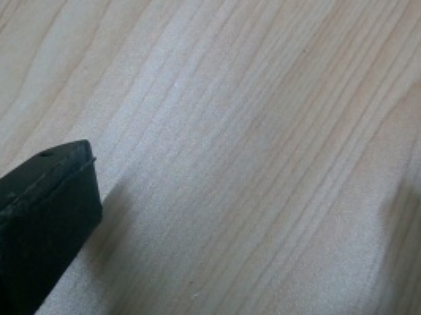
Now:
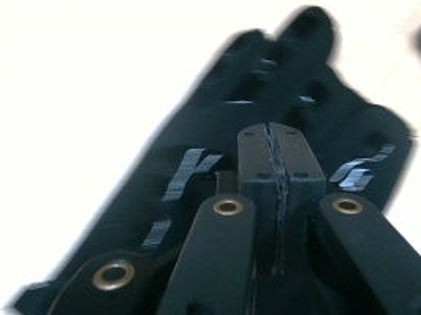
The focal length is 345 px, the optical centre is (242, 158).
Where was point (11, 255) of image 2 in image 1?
out of view
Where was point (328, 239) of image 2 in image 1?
on the gripper
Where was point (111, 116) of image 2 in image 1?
out of view
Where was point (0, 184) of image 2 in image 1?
out of view
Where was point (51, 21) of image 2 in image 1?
out of view
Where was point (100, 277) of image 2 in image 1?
on the gripper
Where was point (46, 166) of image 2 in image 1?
out of view
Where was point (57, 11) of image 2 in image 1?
out of view
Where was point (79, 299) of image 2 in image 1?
on the gripper
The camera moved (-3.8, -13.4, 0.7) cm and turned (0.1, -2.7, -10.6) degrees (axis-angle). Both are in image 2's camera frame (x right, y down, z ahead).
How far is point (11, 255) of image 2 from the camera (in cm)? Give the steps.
Same point in image 1: out of view, so can't triangulate
Depth ≈ 13.1 cm
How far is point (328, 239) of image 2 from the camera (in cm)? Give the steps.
Same point in image 1: it moves with the camera, so can't triangulate
Depth ≈ 7.1 cm
